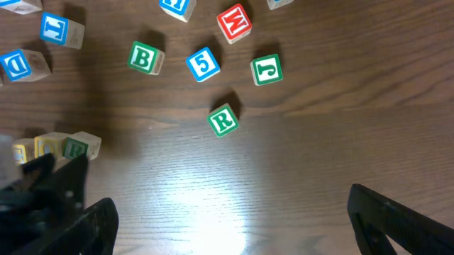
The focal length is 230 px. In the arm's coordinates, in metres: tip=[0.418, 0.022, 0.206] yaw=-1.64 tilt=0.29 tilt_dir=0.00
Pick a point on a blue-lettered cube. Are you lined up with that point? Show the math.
Blue-lettered cube: pixel (201, 62)
Going straight down, the gripper lands at: (228, 134)
Gap right in the image ≈ -0.032 m
Gap up in the image ≈ 0.084 m
Image right, in the arm's axes = (cos(yaw), sin(yaw)) = (cos(-1.64), sin(-1.64)) = (-0.069, -0.998)
Image up, in the arm's axes = (-sin(yaw), cos(yaw)) = (0.998, -0.069)
Move = gap right · image right + gap up · image up = -0.032 · (-0.069, -0.998) + 0.084 · (0.998, -0.069) = (0.086, 0.026) m
Goal = tip + move = (0.418, 0.022) + (0.086, 0.026) = (0.504, 0.048) m
Distance to move = √(0.086² + 0.026²) = 0.090 m
Lined up (within 0.02 m)? 0.090 ≥ 0.02, so no
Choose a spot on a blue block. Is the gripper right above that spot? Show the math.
Blue block: pixel (54, 23)
Going straight down, the gripper lands at: (228, 134)
Gap right in the image ≈ -0.198 m
Gap up in the image ≈ 0.128 m
Image right, in the arm's axes = (cos(yaw), sin(yaw)) = (cos(-1.64), sin(-1.64)) = (-0.069, -0.998)
Image up, in the arm's axes = (-sin(yaw), cos(yaw)) = (0.998, -0.069)
Move = gap right · image right + gap up · image up = -0.198 · (-0.069, -0.998) + 0.128 · (0.998, -0.069) = (0.141, 0.189) m
Goal = tip + move = (0.418, 0.022) + (0.141, 0.189) = (0.559, 0.211) m
Distance to move = √(0.141² + 0.189²) = 0.236 m
Lined up (within 0.02 m)? 0.236 ≥ 0.02, so no
